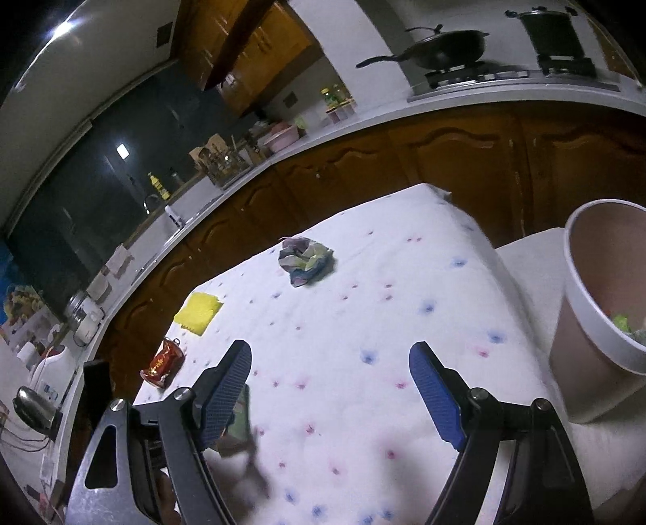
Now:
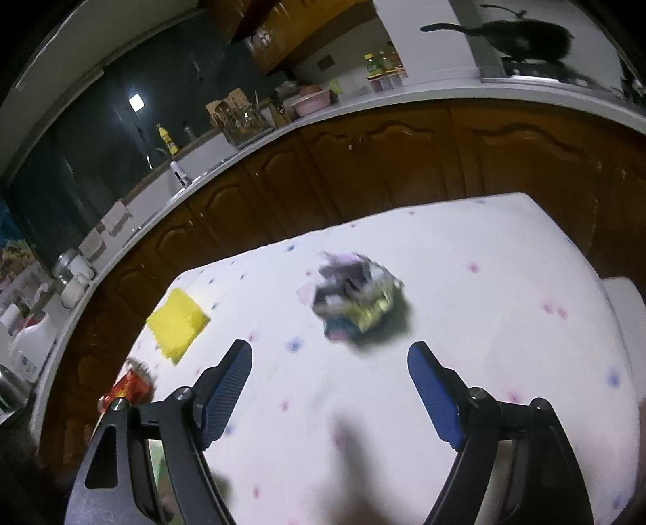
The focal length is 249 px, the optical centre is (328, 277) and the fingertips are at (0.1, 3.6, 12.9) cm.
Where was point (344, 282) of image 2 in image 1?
[295, 249]
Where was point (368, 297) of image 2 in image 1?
[307, 254]
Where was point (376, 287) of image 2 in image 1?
[311, 249]
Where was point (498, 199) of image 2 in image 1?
[406, 191]
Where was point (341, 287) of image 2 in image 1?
[293, 251]
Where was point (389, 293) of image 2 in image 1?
[320, 252]
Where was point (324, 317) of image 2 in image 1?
[287, 270]
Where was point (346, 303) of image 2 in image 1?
[296, 259]
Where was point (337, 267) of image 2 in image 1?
[290, 241]
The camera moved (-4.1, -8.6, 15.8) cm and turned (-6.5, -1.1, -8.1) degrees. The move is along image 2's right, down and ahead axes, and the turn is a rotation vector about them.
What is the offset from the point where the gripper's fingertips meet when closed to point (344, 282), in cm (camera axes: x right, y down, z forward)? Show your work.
Match in image 1: (295, 249)
Lens distortion: small
Corrected for the turn = (295, 249) rotated by (6.5, 1.1, 8.1) degrees = (306, 216)
Disparity in y = 216 - 282 = -66 px
Pixels from centre = 216 - 277 = -61 px
Depth = (focal length * move down - pixels from centre * move ahead) / disparity = (249 * (-8.6) - (-61) * 15.8) / (-66) = (-2141.4 - (-963.8)) / (-66) = -1177.6 / (-66) = 17.8 cm
Right of the camera = (x - centre x) * depth / focal length = (344 - 328) * 17.8 / 249 = 1.1 cm
Down from the camera = (y - centre y) * depth / focal length = (282 - 277) * 17.8 / 249 = 0.4 cm
From the fingertips = (right, down, depth) - fingertips = (1.1, 0.4, 17.8) - (0.1, 3.6, 12.9) = (1.0, -3.2, 4.9) cm
If I closed now, would that point be between the fingertips? no
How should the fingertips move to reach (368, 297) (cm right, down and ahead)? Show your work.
Match in image 1: (307, 254)
Lens distortion: small
Corrected for the turn = (307, 254) rotated by (6.5, 1.1, 8.1) degrees = (317, 223)
Disparity in y = 223 - 297 = -74 px
Pixels from centre = 223 - 277 = -54 px
Depth = (focal length * move down - pixels from centre * move ahead) / disparity = (249 * (-8.6) - (-54) * 15.8) / (-74) = (-2141.4 - (-853.2)) / (-74) = -1288.2 / (-74) = 17.4 cm
Right of the camera = (x - centre x) * depth / focal length = (368 - 328) * 17.4 / 249 = 2.8 cm
Down from the camera = (y - centre y) * depth / focal length = (297 - 277) * 17.4 / 249 = 1.4 cm
From the fingertips = (right, down, depth) - fingertips = (2.8, 1.4, 17.4) - (0.1, 3.6, 12.9) = (2.7, -2.2, 4.5) cm
If I closed now, would that point be between the fingertips? no
